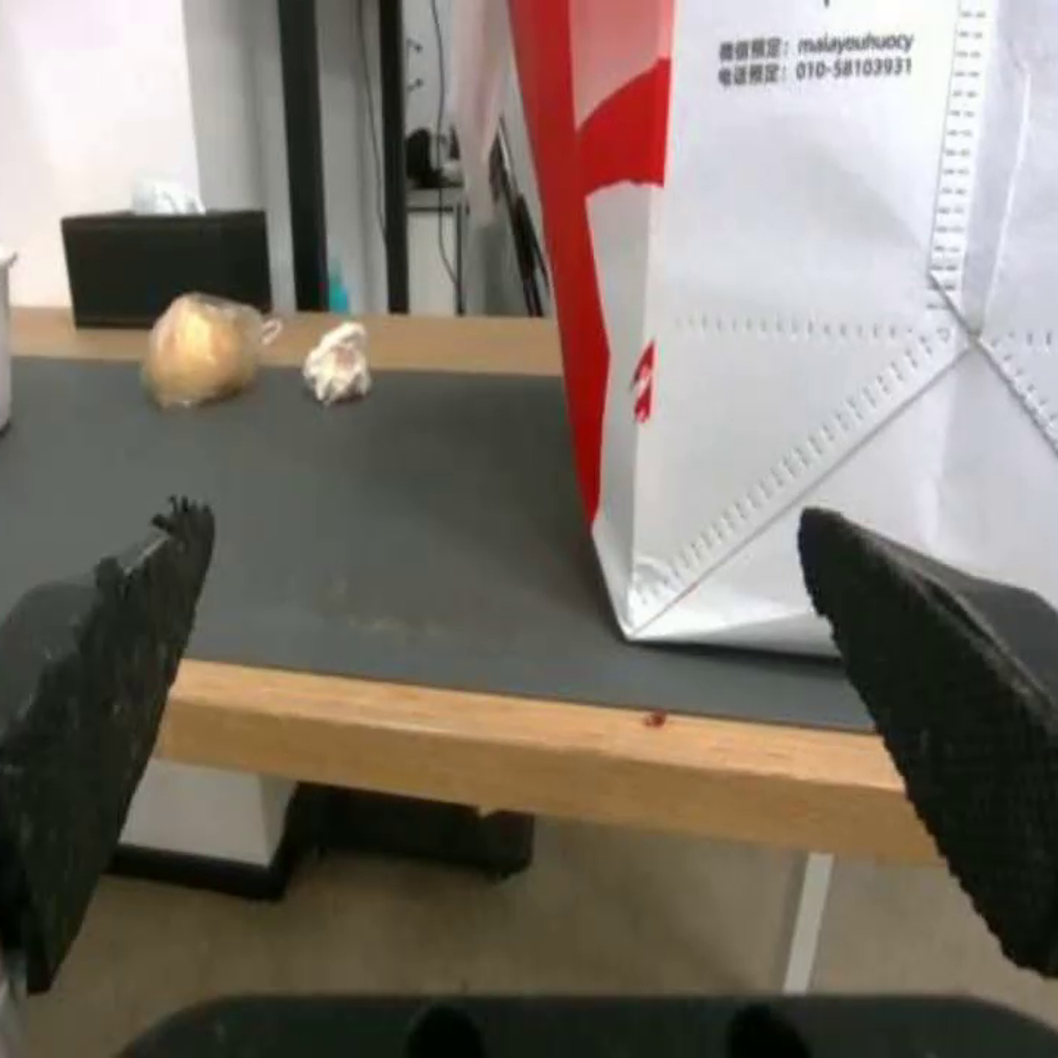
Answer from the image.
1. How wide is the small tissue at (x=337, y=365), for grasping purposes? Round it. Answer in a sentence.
The width across the small tissue at (x=337, y=365) works out to 5 centimeters.
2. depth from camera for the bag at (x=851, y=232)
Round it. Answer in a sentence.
The range from the camera to the bag at (x=851, y=232) is 23 centimeters.
